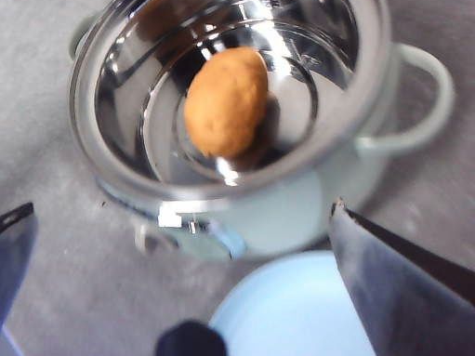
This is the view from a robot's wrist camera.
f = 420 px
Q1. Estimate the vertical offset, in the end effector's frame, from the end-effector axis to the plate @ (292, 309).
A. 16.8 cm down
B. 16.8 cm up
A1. A. 16.8 cm down

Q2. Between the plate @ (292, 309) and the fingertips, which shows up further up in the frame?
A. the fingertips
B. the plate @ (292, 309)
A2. A. the fingertips

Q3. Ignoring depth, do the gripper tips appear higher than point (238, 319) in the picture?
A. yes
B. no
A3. A. yes

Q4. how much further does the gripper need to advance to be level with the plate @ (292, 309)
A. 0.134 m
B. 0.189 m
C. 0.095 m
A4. A. 0.134 m

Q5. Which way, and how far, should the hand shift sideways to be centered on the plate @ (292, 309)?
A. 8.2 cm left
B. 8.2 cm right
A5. B. 8.2 cm right

